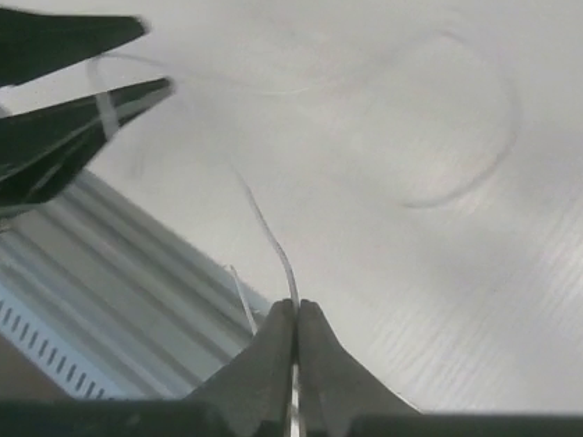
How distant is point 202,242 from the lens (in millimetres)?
378

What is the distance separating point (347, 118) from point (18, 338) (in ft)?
1.072

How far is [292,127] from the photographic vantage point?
34.8 cm

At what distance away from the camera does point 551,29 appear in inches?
11.43

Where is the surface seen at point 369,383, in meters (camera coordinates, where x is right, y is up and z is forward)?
(0.013, -0.027, 0.087)

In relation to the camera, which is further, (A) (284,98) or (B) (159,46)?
(B) (159,46)

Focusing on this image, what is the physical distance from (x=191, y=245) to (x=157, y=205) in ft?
0.128

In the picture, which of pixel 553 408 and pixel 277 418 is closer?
pixel 277 418

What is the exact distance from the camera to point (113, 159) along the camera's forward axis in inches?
15.90

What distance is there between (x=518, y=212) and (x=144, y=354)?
276mm

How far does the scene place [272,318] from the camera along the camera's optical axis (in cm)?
12.5

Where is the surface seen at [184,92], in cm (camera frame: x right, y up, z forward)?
(-7.3, 8.6, 37.8)

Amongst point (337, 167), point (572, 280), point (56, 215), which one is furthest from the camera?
point (56, 215)

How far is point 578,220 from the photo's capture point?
288 millimetres

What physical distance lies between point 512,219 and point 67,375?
1.152 ft

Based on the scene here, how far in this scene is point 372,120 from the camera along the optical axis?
0.328m

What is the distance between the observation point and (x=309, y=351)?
102mm

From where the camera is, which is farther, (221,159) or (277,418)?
(221,159)

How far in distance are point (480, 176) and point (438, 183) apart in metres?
0.023

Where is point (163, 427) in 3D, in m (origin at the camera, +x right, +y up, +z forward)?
(-0.008, -0.013, 0.033)

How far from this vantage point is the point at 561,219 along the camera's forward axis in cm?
29.1

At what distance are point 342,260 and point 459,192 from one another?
8.1cm

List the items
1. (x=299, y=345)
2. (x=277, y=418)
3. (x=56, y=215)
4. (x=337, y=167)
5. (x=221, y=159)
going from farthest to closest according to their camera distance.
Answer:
(x=56, y=215), (x=221, y=159), (x=337, y=167), (x=299, y=345), (x=277, y=418)
